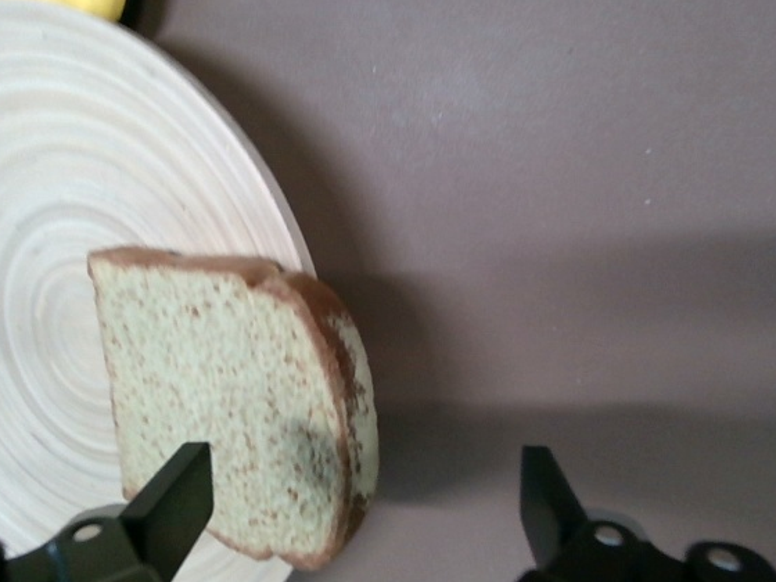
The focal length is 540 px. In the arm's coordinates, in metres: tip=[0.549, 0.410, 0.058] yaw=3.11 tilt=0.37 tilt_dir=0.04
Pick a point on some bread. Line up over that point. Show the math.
Bread: pixel (234, 354)
Going straight down, the gripper lands at: (379, 448)
Offset right in the picture ≈ -0.055 m
Offset up in the picture ≈ 0.025 m
Picture right, in the arm's axes = (cos(yaw), sin(yaw)) = (cos(3.11), sin(3.11)) = (-1.000, 0.032)
Picture up, in the arm's axes = (-sin(yaw), cos(yaw)) = (-0.032, -1.000)
Move = offset right · picture right + offset up · picture up = -0.055 · (-1.000, 0.032) + 0.025 · (-0.032, -1.000) = (0.054, -0.027) m
New position = tip + move = (0.549, 0.410) + (0.054, -0.027) = (0.603, 0.383) m
Length of the move = √(0.054² + (-0.027)²) = 0.060 m
Lined up before moving (within 0.02 m)? 0.060 ≥ 0.02, so no
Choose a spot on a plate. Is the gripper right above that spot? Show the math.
Plate: pixel (96, 146)
Going straight down, the gripper lands at: (379, 448)
Offset right in the picture ≈ -0.144 m
Offset up in the picture ≈ 0.101 m
Picture right, in the arm's axes = (cos(yaw), sin(yaw)) = (cos(3.11), sin(3.11)) = (-1.000, 0.032)
Picture up, in the arm's axes = (-sin(yaw), cos(yaw)) = (-0.032, -1.000)
Move = offset right · picture right + offset up · picture up = -0.144 · (-1.000, 0.032) + 0.101 · (-0.032, -1.000) = (0.141, -0.106) m
New position = tip + move = (0.549, 0.410) + (0.141, -0.106) = (0.690, 0.304) m
Length of the move = √(0.141² + (-0.106)²) = 0.176 m
Lined up (within 0.02 m)? 0.176 ≥ 0.02, so no
